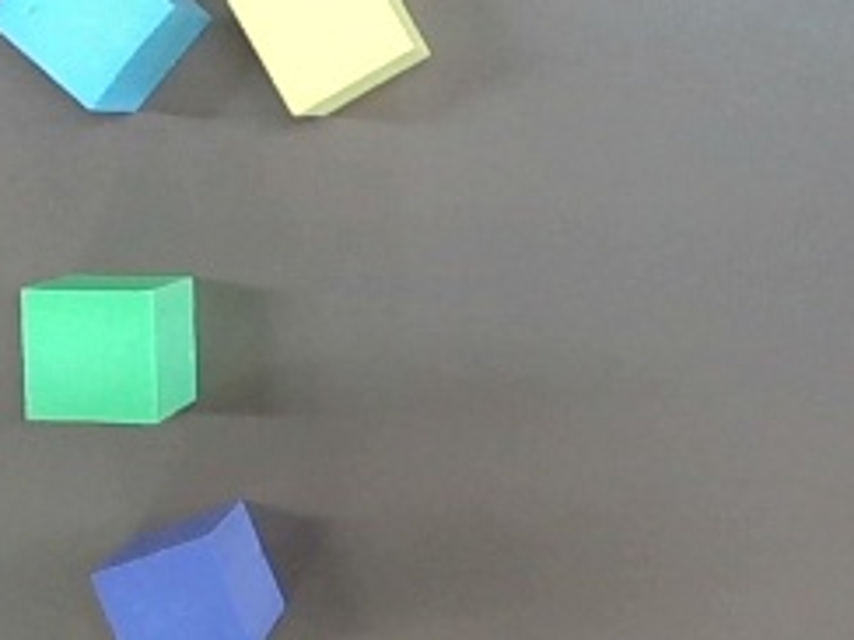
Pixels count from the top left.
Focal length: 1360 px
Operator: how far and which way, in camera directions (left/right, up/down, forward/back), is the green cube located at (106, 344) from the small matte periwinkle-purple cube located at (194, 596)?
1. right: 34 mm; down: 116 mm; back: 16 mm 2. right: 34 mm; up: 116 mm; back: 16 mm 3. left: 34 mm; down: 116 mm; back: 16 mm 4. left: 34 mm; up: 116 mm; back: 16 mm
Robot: 4. left: 34 mm; up: 116 mm; back: 16 mm
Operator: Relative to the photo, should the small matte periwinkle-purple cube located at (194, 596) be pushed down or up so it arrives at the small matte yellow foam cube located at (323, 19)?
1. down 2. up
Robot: 2. up
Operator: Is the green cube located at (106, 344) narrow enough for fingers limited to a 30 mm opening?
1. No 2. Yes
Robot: 1. No
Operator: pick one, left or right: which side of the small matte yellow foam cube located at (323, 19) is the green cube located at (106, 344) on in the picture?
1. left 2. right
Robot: 1. left
